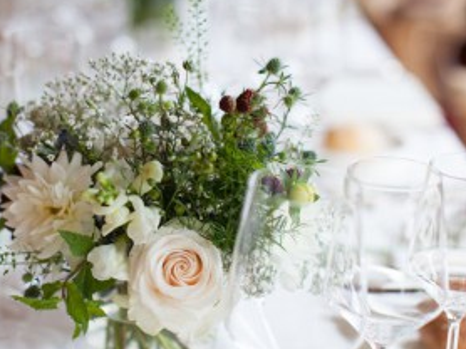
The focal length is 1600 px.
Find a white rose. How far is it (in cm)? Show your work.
Pixel: (175, 284)
Edge pixels: (173, 227), (183, 339)
Size in the image = √((183 − 173)² + (339 − 227)²) = 112 px
Actual size ≈ 7.7 cm
Distance from the camera = focal length × actual size / size in the image = 1600 × 7.7 / 112 = 110.0 cm
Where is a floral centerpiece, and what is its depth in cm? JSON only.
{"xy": [134, 203], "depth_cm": 110.1}
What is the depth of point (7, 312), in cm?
133.6
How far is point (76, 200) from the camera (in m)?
1.117
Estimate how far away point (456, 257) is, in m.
1.140
